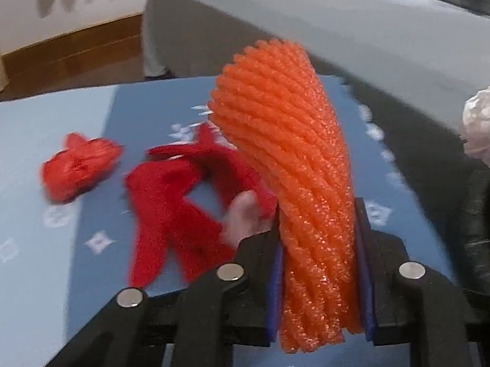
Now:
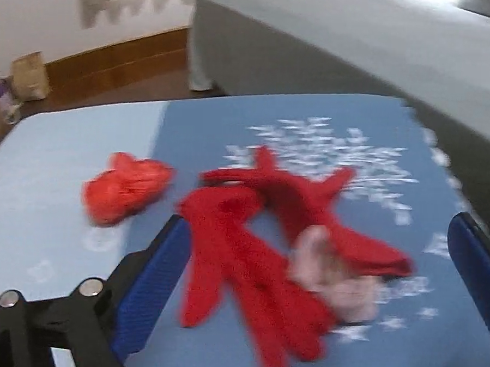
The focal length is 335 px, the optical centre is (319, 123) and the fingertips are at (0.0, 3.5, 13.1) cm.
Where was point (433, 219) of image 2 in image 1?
[364, 188]
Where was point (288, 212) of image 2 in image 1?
[224, 181]
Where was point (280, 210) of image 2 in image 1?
[217, 180]
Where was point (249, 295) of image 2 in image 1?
[188, 259]
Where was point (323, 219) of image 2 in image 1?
[254, 186]
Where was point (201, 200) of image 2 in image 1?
[145, 174]
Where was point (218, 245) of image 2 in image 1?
[160, 214]
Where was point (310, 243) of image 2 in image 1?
[240, 208]
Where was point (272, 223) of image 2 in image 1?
[210, 192]
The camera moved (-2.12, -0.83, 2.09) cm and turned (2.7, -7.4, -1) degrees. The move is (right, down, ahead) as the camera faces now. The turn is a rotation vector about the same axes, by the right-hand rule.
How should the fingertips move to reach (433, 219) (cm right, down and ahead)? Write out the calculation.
Same point in image 1: (364, 188)
Lens distortion: too large to triangulate
Depth by eye ≈ 27.9 cm
Right of the camera ≈ 10.2 cm
Down from the camera ≈ 8.7 cm
From the fingertips = (right, down, depth) − fingertips = (10.2, 8.7, 27.9) − (0.0, 3.5, 13.1) = (10.2, 5.2, 14.8) cm
Between the fingers? no
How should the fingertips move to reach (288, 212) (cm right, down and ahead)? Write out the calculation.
Same point in image 1: (224, 181)
Lens distortion: too large to triangulate
Depth by eye ≈ 25.6 cm
Right of the camera ≈ -2.4 cm
Down from the camera ≈ 7.0 cm
From the fingertips = (right, down, depth) − fingertips = (-2.4, 7.0, 25.6) − (0.0, 3.5, 13.1) = (-2.4, 3.5, 12.5) cm
Between the fingers? no
